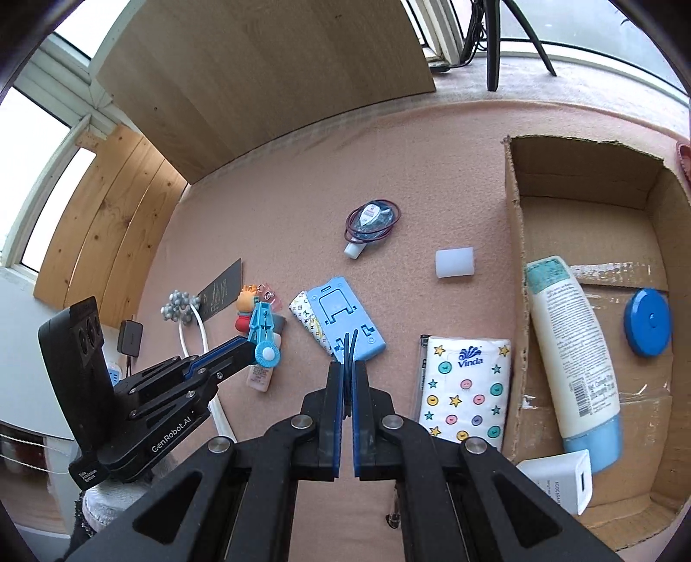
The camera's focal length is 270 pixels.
line length the point at [153, 391] to the point at [379, 517] (centimetres): 19.8
depth order the point at [379, 517] vs the point at [223, 109] - farther: point at [223, 109]
camera-to-point at [413, 374] distance (centimetres): 18.2
point-to-point distance the point at [371, 349]–the point at [223, 109] (centimetres): 45.7
the point at [153, 391] distance from lens (centimetres): 15.7
the point at [297, 152]–the point at [479, 266] distance (centimetres): 29.8
closer: the point at [479, 266] or the point at [297, 152]: point at [479, 266]
sensor-to-point at [371, 349] distance (centimetres): 19.0
